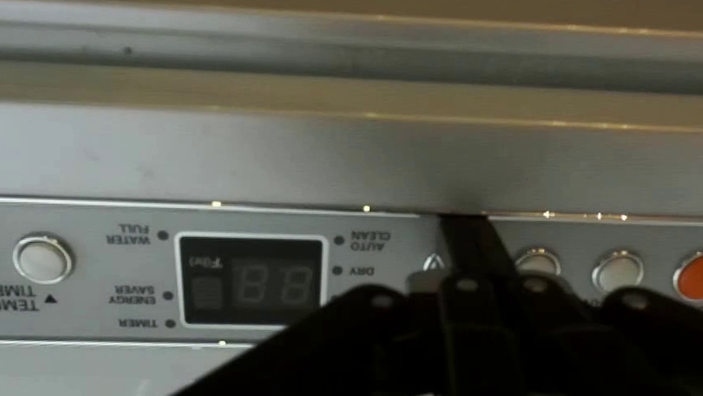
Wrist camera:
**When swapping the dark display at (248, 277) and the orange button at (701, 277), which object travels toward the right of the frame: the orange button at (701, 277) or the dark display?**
The dark display

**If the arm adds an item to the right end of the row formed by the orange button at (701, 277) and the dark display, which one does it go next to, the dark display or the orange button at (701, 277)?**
The orange button

